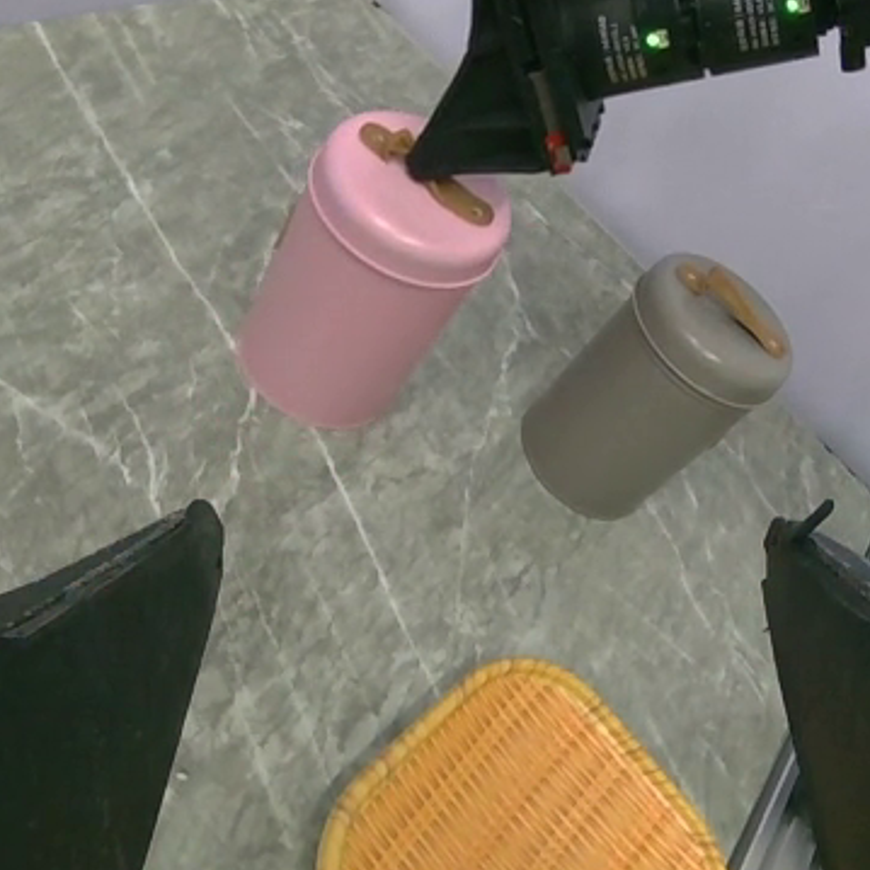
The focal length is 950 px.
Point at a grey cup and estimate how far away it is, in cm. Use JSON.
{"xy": [650, 388], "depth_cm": 56.4}
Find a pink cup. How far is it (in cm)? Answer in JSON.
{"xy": [364, 272], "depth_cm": 48.1}
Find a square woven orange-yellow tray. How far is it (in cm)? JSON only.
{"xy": [527, 839], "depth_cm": 48.6}
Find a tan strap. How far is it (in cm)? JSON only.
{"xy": [730, 304], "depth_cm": 56.3}
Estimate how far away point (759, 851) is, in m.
0.568
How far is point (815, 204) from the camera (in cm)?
81.2
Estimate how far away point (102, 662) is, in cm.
10.9
